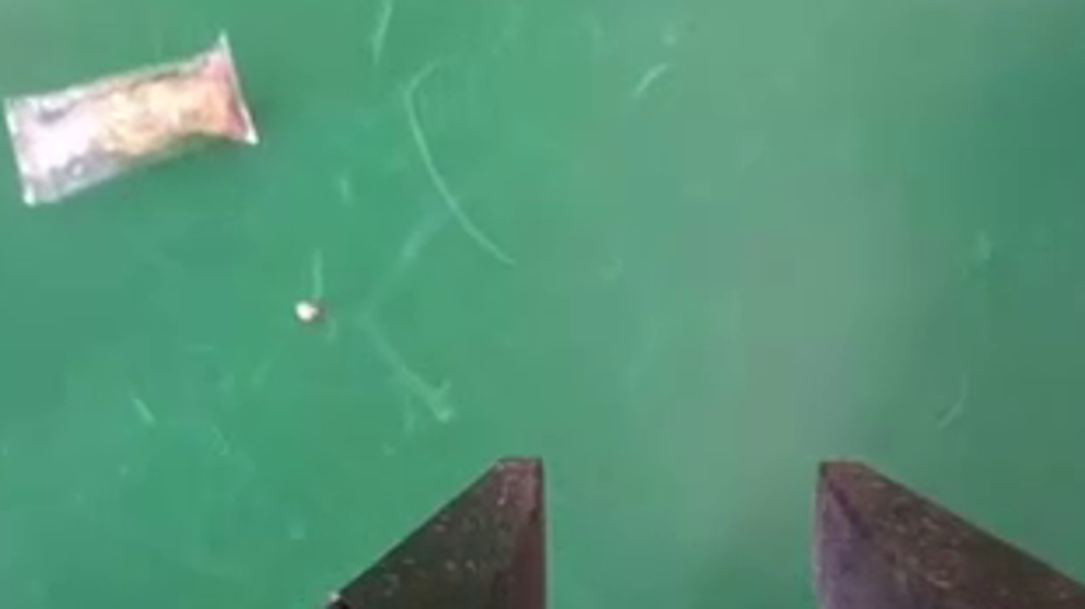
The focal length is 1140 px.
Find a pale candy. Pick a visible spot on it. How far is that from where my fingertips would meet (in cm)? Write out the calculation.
Where the fingertips would meet: at (686, 511), depth ≈ 11.0 cm
Pale candy: at (127, 117), depth ≈ 36.9 cm
Ahead = object depth - fingertip depth = 36.9 - 11.0 = 25.9 cm
Right of the fingertips ≈ -15.8 cm
Down from the fingertips ≈ -8.3 cm
Straight-line distance = √(ahead² + right² + down²) = √(25.9² + (-15.8)² + (-8.3)²) = 31.5 cm
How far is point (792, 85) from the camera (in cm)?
37.5
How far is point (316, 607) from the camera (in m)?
0.35
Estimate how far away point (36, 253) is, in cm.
36.5
